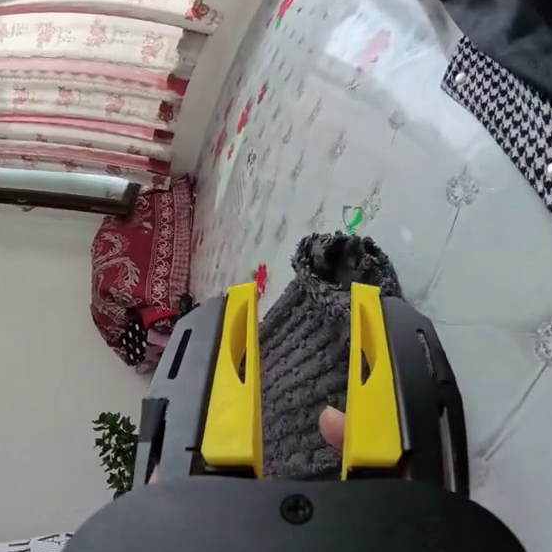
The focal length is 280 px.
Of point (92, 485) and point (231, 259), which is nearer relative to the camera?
point (231, 259)

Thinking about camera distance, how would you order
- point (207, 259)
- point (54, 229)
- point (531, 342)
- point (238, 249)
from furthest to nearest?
point (54, 229)
point (207, 259)
point (238, 249)
point (531, 342)

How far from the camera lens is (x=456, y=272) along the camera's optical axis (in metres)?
0.208

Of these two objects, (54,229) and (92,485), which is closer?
(92,485)

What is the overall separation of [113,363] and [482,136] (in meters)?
2.178

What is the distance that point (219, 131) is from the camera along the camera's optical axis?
5.010 ft

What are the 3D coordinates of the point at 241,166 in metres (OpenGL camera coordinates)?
(-0.124, 0.388, -0.960)

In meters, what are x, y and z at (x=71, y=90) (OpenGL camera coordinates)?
(-1.235, 1.132, -1.233)

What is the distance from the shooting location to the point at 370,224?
0.320 meters

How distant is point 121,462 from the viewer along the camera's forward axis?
3.561ft

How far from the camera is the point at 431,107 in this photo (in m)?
0.248

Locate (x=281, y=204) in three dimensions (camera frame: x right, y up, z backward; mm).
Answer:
(11, 148, -573)

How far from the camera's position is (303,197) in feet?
1.602

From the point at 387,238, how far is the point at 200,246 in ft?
4.138

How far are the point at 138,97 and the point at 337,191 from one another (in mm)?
1689

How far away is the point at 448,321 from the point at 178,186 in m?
2.094

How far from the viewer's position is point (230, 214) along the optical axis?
0.978 meters

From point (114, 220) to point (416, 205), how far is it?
1.943 meters

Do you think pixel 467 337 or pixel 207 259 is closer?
pixel 467 337

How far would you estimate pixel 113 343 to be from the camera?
1.754 metres

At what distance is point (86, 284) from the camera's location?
1945mm

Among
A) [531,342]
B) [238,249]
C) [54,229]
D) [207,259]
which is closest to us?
[531,342]

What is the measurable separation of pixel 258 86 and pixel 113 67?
101.1 cm
